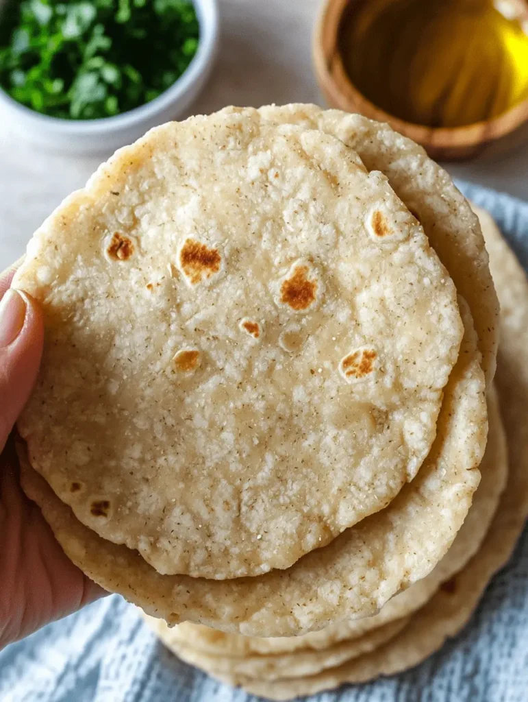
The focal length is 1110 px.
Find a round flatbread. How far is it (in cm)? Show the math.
Position in the image: (234, 345)
Opposite edges: (178, 573), (290, 127)
Size in pixels = √((290 − 178)² + (573 − 127)²) = 460 px
True size ≈ 14.0 cm
Depth = focal length × true size / size in pixels = 1110 × 14.0 / 460 = 33.8 cm
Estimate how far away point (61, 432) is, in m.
0.34
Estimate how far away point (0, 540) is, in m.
0.38
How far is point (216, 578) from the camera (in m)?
0.34
